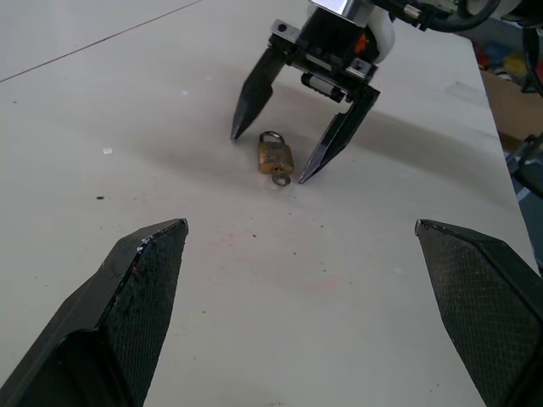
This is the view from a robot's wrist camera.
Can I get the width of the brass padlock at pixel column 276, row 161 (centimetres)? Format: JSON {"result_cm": 2.3}
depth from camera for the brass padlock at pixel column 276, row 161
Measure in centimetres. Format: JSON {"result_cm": 22.7}
